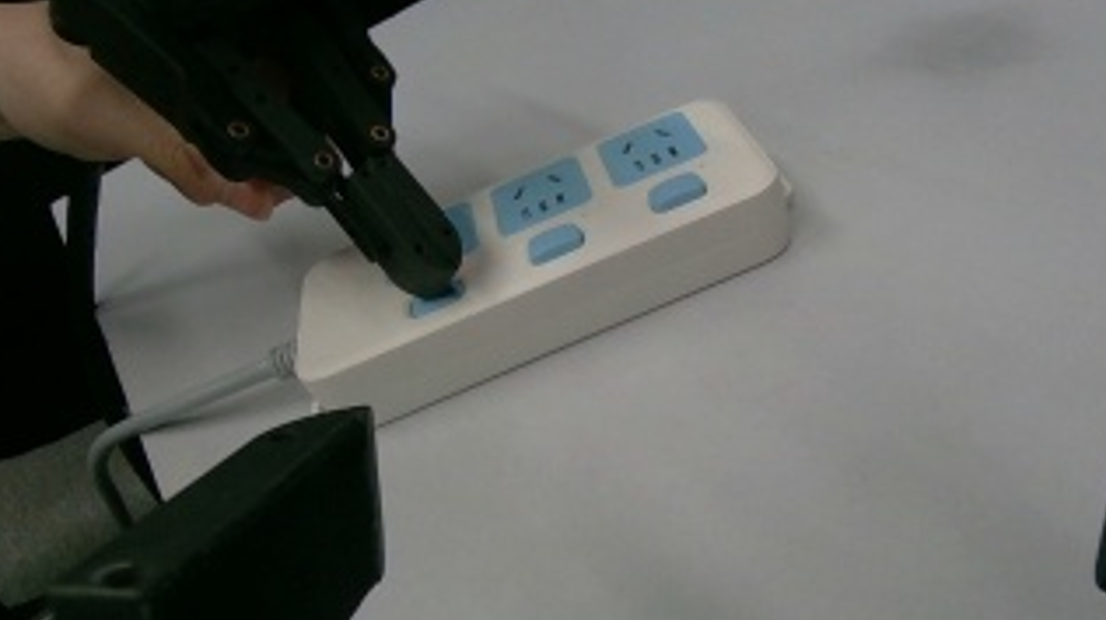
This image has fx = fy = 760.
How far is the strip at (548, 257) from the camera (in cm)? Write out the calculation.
Actual size ≈ 16.6 cm
Endpoints: (291, 367), (771, 163)
Apparent size = sqrt((771 - 291)^2 + (367 - 163)^2) = 522 px
Depth = focal length * actual size / apparent size = 760 * 16.6 / 522 = 24.2 cm
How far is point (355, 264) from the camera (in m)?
0.273
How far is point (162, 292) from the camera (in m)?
0.372
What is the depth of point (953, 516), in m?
0.177
